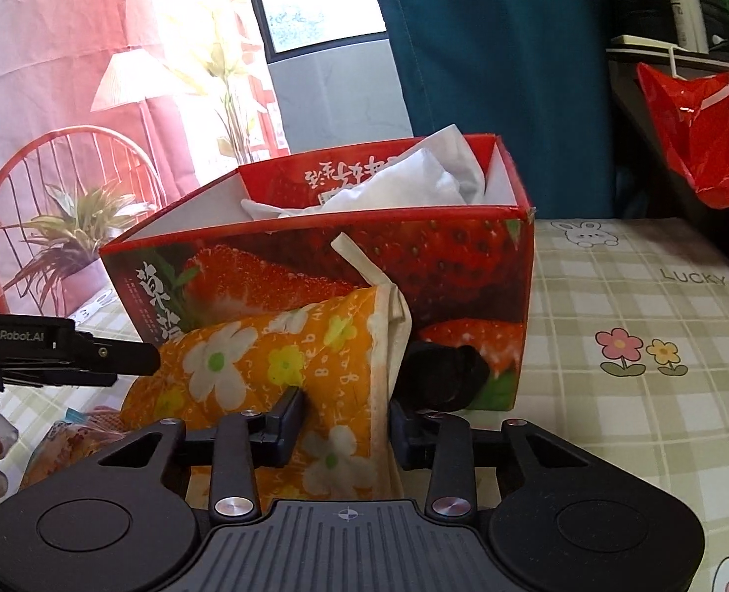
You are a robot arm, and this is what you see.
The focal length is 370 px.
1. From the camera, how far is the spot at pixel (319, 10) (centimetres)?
163.8 centimetres
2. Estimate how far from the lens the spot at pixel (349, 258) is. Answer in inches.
6.9 inches
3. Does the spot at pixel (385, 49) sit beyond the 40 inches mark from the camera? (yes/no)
yes
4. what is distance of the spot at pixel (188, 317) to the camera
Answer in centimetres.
24.6 centimetres
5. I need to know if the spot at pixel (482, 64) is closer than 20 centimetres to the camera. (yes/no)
no
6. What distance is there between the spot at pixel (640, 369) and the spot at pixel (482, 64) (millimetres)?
388 millimetres
